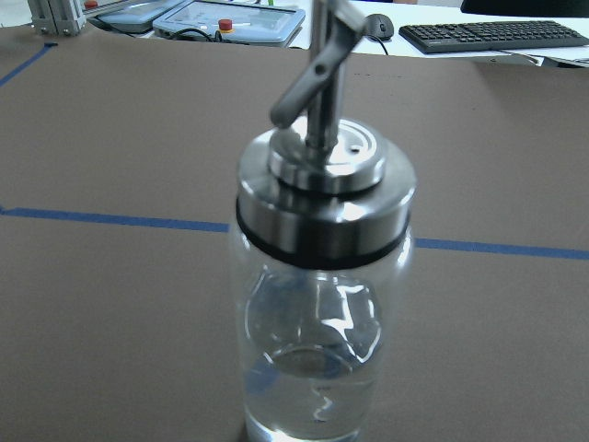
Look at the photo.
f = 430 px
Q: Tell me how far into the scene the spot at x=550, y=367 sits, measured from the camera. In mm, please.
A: Close to 262 millimeters.
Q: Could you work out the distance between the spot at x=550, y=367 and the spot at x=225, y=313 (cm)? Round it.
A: Straight line: 21 centimeters.
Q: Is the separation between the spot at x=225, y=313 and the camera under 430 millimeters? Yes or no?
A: Yes.
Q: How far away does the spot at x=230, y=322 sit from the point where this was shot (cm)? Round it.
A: 27 centimeters, roughly.
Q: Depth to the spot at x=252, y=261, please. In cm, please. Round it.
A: Roughly 12 centimeters from the viewpoint.
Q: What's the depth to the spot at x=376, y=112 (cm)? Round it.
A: The spot at x=376, y=112 sits about 50 centimeters away.
